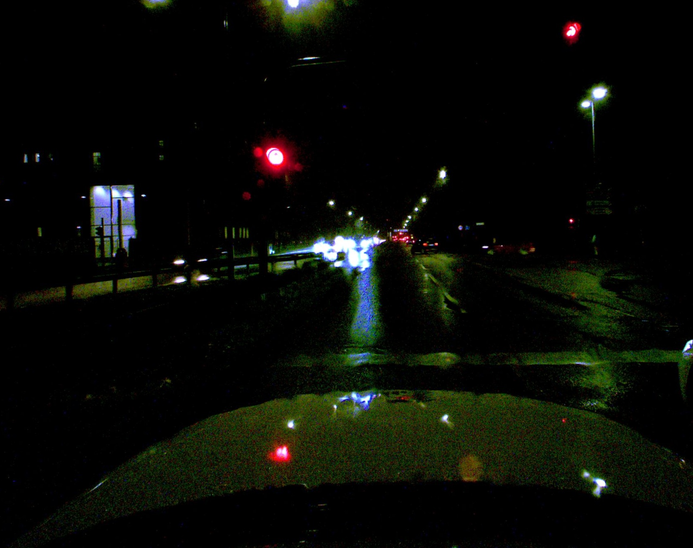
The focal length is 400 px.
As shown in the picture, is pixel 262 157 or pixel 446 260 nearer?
pixel 262 157

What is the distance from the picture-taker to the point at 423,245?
3907 centimetres

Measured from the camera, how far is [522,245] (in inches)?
1193

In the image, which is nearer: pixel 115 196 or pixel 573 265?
pixel 573 265

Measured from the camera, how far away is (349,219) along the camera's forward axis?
42.1 m

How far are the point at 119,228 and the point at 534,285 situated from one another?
28802 mm

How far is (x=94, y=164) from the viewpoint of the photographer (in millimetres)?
45496

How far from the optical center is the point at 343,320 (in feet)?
25.9

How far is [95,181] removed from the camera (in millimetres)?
45656

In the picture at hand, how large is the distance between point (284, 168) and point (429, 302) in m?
4.62

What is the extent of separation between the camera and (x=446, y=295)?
10.7 meters

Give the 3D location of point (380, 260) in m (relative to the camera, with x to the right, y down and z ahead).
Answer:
(3.78, -1.37, 42.31)

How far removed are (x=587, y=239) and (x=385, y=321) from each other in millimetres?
45314

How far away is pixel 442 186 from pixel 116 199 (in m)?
48.7

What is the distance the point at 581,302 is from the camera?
8815 millimetres

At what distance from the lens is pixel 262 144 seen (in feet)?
29.5

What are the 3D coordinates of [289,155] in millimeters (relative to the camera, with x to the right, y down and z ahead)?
(-1223, -2614, 8957)

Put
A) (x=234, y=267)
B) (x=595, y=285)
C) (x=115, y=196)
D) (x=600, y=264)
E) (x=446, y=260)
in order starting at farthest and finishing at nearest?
(x=115, y=196) → (x=446, y=260) → (x=600, y=264) → (x=234, y=267) → (x=595, y=285)

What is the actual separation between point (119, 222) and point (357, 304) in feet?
87.6

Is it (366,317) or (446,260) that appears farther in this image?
(446,260)

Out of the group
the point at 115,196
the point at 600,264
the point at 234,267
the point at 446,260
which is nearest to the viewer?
the point at 234,267

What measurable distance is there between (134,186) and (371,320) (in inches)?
1755

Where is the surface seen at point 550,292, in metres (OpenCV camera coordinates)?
(5.55, 0.51, 10.32)
